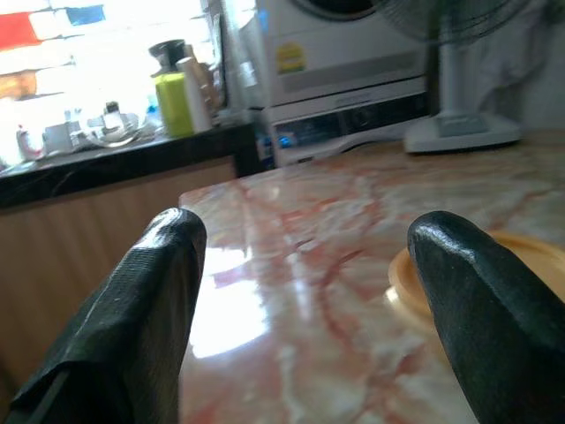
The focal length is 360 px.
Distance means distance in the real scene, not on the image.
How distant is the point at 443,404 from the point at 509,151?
2.202 ft

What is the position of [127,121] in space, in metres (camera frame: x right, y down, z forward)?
(-0.618, -0.349, 1.401)

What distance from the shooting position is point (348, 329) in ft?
1.007

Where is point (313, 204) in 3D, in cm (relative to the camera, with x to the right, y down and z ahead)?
(4.9, -1.1, 62.2)

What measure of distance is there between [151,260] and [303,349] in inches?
9.74

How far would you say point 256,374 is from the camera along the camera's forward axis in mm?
276

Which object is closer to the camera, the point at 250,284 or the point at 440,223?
the point at 440,223

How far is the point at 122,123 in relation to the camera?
54.70 inches

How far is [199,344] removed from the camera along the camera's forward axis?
0.323 m

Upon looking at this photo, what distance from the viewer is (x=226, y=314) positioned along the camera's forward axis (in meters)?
0.361

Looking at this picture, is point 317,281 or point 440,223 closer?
point 440,223

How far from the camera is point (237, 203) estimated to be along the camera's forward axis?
0.714m

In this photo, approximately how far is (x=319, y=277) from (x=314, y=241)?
0.308 feet

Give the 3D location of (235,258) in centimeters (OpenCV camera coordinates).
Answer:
(-6.7, 6.4, 48.2)

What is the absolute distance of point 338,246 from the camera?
45.6 centimetres

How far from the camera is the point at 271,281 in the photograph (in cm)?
40.5

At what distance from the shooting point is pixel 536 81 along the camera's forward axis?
0.944m

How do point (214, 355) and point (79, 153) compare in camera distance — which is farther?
point (79, 153)

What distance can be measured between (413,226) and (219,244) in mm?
453

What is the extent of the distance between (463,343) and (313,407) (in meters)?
0.194

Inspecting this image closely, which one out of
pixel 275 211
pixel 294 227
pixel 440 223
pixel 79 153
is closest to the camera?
pixel 440 223

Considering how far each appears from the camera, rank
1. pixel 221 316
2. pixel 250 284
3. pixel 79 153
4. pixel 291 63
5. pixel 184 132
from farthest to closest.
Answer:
pixel 79 153
pixel 184 132
pixel 291 63
pixel 250 284
pixel 221 316

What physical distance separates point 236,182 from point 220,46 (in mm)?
601
